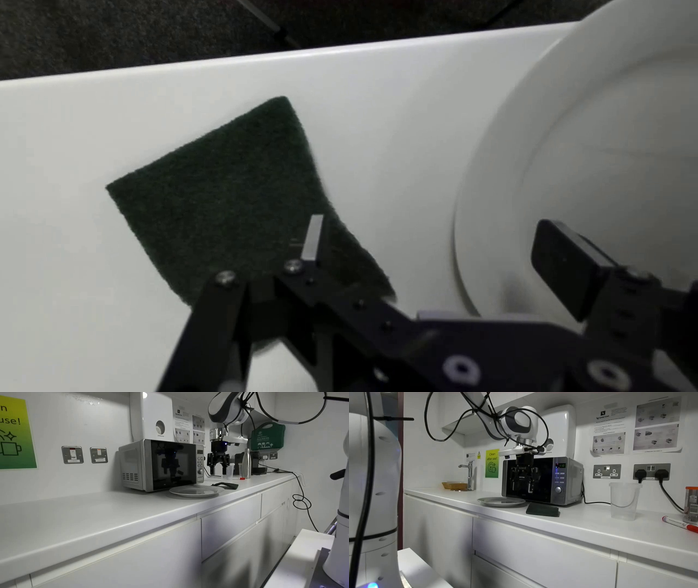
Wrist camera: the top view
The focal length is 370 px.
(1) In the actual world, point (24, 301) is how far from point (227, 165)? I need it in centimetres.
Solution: 18.3 centimetres.
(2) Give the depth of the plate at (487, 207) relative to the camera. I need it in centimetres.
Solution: 21.1 centimetres.
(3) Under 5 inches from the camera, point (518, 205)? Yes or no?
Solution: No.
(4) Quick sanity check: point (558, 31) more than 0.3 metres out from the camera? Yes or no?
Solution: No.
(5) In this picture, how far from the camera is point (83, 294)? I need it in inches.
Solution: 10.1 inches.
